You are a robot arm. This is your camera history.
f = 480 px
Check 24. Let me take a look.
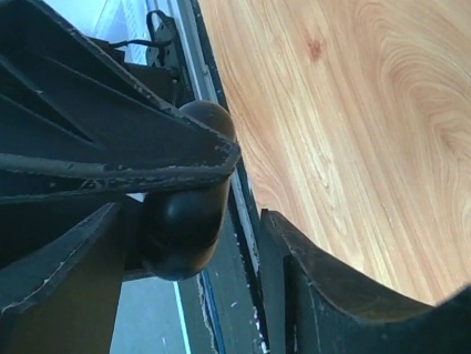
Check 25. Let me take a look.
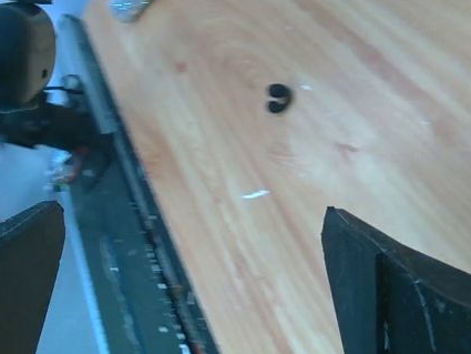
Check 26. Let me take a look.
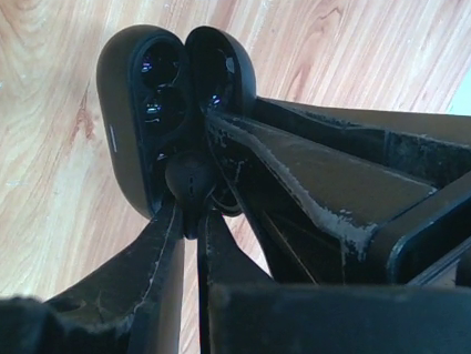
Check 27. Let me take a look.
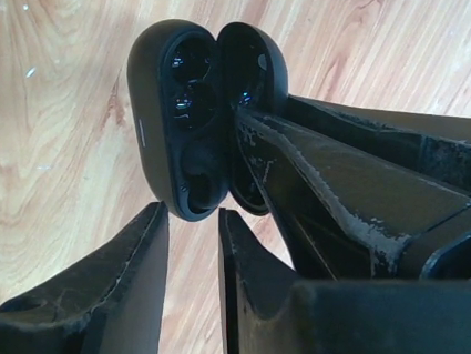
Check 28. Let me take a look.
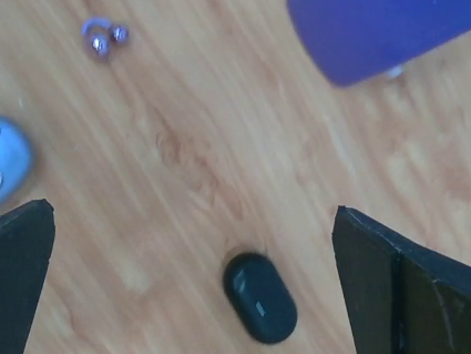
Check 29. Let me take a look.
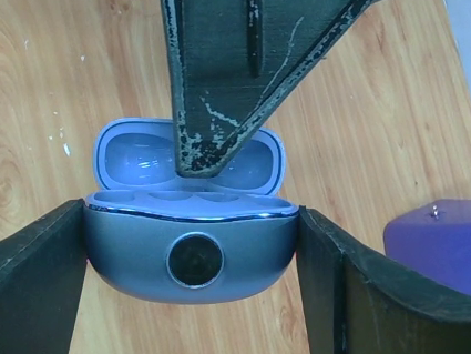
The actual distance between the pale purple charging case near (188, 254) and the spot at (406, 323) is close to 0.074 m.
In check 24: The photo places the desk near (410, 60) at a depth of 0.281 m.
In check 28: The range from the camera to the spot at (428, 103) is 0.409 m.
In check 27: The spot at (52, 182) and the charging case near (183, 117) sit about 0.096 m from each other.
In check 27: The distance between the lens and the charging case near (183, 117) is 0.143 m.
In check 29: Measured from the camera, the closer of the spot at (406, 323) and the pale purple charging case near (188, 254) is the spot at (406, 323).
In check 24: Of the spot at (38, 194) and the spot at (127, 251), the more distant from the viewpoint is the spot at (127, 251).
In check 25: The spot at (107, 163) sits 0.632 m from the camera.
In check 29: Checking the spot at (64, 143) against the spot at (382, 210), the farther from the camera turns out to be the spot at (382, 210).
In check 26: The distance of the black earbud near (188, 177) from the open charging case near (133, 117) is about 0.026 m.
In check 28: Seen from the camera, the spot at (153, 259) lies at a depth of 0.308 m.
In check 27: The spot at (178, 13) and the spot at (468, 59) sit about 0.343 m from each other.
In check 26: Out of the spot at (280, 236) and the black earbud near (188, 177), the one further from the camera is the black earbud near (188, 177).
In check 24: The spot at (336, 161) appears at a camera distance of 0.328 m.
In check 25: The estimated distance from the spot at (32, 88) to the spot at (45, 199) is 0.641 m.
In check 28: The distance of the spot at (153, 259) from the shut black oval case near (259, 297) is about 0.074 m.
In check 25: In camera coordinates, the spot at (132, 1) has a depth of 0.637 m.
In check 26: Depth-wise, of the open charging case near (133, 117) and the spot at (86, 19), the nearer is the open charging case near (133, 117).
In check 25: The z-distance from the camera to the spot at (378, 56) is 0.374 m.
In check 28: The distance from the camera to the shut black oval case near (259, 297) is 0.316 m.
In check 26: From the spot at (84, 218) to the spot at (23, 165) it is 0.052 m.
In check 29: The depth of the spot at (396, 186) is 0.497 m.
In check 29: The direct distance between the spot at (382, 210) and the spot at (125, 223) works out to 0.396 m.
